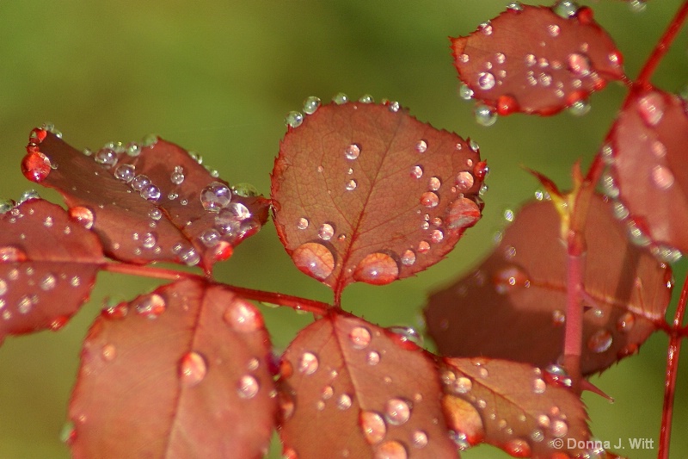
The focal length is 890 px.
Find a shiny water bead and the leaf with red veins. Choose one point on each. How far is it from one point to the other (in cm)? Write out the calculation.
Shiny water bead: at (314, 260), depth: about 9.9 cm
Leaf with red veins: at (147, 201), depth: about 10.1 cm
Difference across the image: about 2.0 cm
Depth difference = 10.1 - 9.9 = 0.2 cm
Total distance = sqrt(difference across the image^2 + depth difference^2) = sqrt(2.0^2 + 0.2^2) = 2.0 cm
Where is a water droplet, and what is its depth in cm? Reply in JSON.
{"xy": [377, 269], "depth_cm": 10.0}
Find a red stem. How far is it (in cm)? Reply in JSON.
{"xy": [237, 290], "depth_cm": 9.5}
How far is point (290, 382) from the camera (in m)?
0.090
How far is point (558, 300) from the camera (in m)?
0.112
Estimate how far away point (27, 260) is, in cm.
9.4
